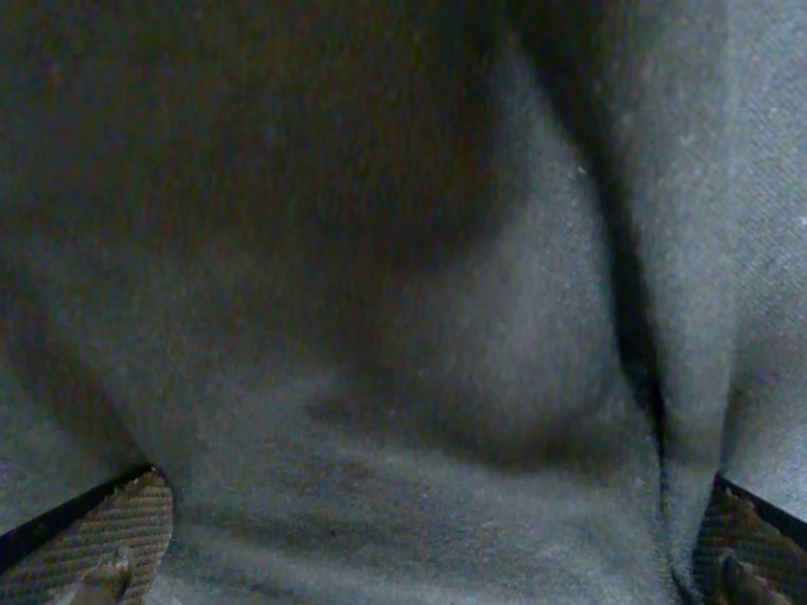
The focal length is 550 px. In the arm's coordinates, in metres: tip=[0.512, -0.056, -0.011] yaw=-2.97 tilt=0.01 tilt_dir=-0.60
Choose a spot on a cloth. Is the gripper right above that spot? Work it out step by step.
Cloth: pixel (439, 268)
Going straight down, the gripper lands at: (423, 491)
Error right in the image ≈ 0.002 m
Error up in the image ≈ 0.042 m
Image right, in the arm's axes = (cos(yaw), sin(yaw)) = (cos(-2.97), sin(-2.97)) = (-0.985, -0.171)
Image up, in the arm's axes = (-sin(yaw), cos(yaw)) = (0.171, -0.985)
Move = error right × image right + error up × image up = 0.002 × (-0.985, -0.171) + 0.042 × (0.171, -0.985) = (0.005, -0.042) m
Target = tip + move = (0.512, -0.056) + (0.005, -0.042) = (0.517, -0.098) m
Distance to move = √(0.005² + (-0.042)²) = 0.042 m
Lined up (within 0.02 m)? 0.042 ≥ 0.02, so no
